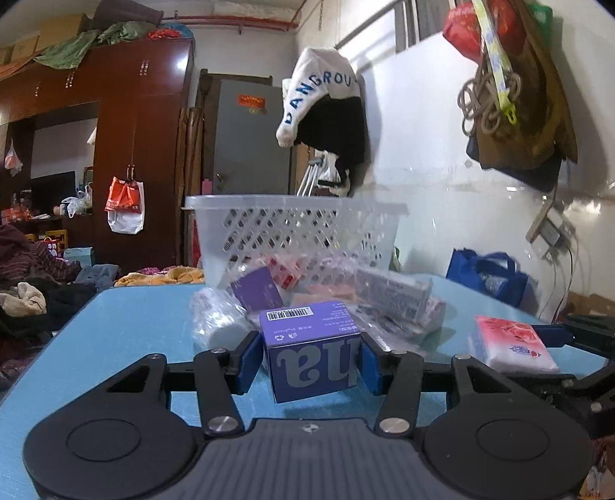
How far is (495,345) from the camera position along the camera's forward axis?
14.4 centimetres

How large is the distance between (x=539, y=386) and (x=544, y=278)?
0.67 metres

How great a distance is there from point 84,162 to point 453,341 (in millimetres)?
3216

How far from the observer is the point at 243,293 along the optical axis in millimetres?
253

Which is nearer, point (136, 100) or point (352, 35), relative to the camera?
point (352, 35)

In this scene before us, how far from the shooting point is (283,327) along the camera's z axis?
0.14 meters

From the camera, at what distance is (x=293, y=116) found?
1.23 m

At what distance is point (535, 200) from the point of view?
593 mm

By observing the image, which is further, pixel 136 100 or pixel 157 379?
pixel 136 100

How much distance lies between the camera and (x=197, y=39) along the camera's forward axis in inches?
93.17

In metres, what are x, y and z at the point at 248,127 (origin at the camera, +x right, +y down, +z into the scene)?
(-0.568, -1.196, 2.590)

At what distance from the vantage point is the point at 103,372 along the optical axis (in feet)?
0.56

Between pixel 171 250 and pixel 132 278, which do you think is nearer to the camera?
pixel 132 278

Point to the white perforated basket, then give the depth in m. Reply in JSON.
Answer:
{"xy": [296, 230], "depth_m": 0.326}

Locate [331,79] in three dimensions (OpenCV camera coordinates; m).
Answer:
(0.124, -0.911, 1.353)

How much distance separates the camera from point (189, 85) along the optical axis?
2416 mm

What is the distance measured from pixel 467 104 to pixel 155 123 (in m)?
2.30

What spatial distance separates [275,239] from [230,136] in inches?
101.10

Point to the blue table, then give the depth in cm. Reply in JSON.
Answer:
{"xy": [125, 327], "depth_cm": 25.2}

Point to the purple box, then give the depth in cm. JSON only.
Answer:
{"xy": [312, 350], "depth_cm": 12.7}
